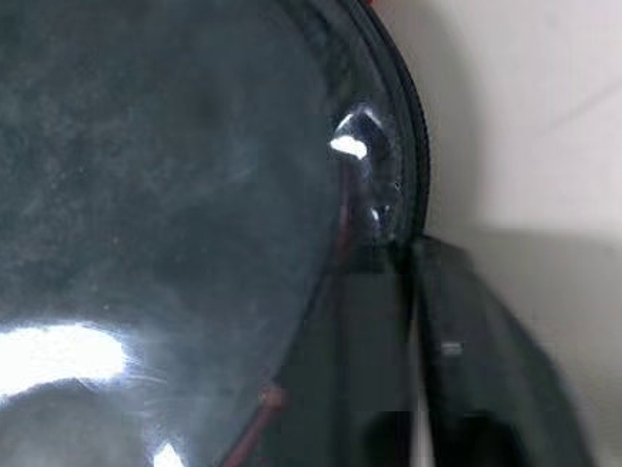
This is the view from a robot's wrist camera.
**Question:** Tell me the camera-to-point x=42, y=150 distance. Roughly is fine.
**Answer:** 0.14 m.

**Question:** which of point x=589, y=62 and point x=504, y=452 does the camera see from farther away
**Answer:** Point x=589, y=62.

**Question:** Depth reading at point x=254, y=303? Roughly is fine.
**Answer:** 0.11 m.

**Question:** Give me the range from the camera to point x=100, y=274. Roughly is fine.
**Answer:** 0.13 m.

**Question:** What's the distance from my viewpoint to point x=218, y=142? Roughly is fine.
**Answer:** 0.12 m.

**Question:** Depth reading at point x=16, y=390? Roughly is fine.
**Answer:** 0.13 m.

